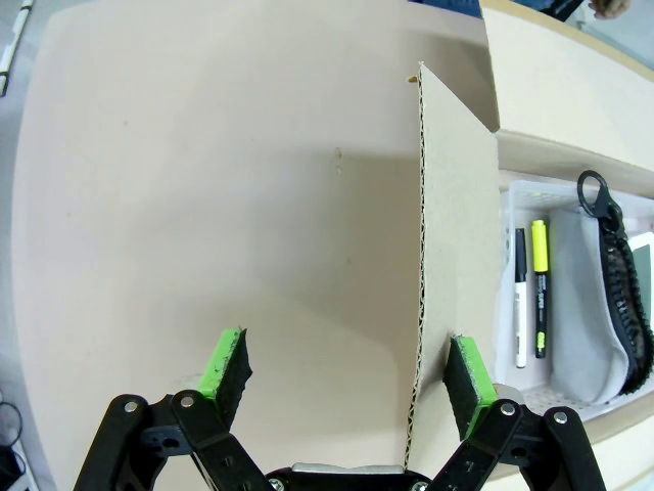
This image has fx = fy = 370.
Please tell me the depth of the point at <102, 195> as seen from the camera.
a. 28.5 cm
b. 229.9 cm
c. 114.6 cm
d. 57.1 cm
a
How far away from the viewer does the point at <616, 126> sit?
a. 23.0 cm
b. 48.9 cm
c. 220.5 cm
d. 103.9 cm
a
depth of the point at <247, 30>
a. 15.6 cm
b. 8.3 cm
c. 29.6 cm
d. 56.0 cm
c
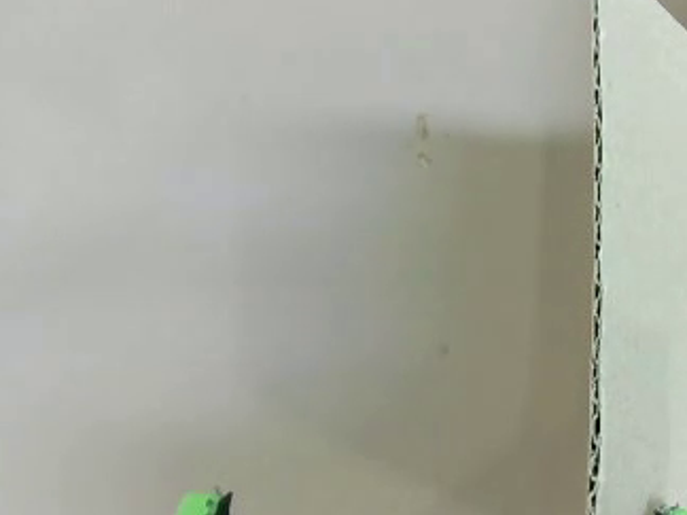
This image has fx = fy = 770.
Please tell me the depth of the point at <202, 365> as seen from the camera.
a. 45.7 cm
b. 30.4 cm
b
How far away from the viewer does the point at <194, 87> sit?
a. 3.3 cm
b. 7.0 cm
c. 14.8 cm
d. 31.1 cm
d
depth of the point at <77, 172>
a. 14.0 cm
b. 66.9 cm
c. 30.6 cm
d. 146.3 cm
c
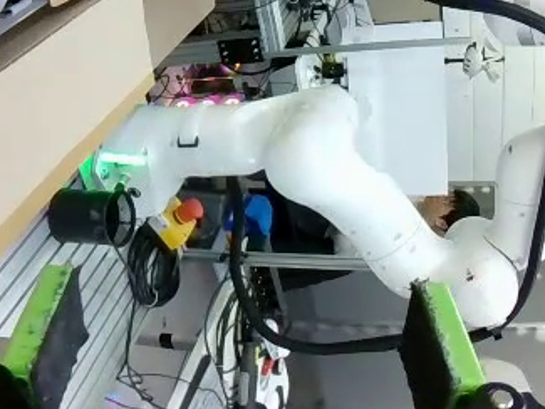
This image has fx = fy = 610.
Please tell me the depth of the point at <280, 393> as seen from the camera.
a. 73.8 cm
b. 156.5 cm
b
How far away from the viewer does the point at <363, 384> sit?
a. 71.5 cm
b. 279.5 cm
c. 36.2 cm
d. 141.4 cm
b
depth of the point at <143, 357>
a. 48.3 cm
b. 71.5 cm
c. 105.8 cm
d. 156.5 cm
c
